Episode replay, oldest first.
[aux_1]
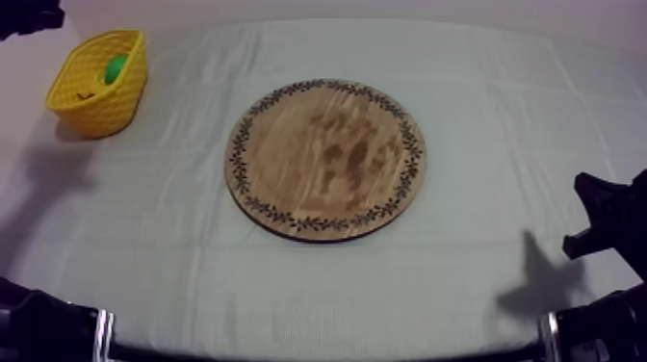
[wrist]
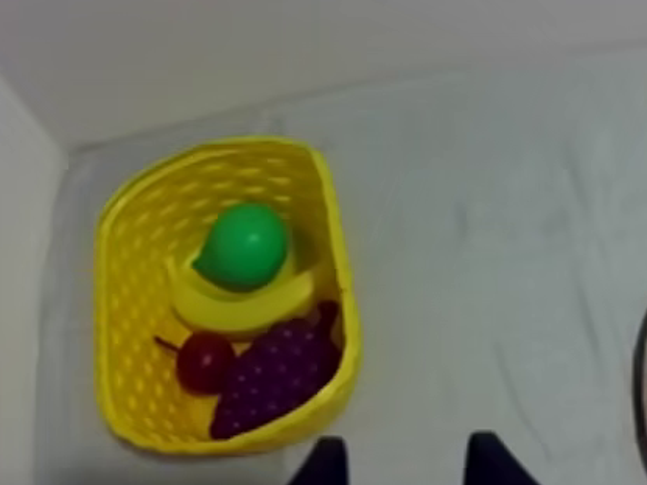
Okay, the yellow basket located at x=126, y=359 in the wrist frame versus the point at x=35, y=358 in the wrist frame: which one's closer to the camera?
yellow basket located at x=126, y=359 in the wrist frame
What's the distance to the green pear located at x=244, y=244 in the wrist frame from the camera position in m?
0.472
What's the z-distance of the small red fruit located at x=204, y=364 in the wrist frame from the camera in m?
0.455
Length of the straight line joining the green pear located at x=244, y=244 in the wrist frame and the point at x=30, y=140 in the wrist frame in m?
0.308
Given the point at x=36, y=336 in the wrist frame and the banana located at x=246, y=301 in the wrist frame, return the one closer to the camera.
banana located at x=246, y=301 in the wrist frame
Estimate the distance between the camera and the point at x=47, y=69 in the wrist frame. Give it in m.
0.581
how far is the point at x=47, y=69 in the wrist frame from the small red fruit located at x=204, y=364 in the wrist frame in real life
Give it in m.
0.371
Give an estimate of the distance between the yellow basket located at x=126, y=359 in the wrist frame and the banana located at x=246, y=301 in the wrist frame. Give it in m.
0.106
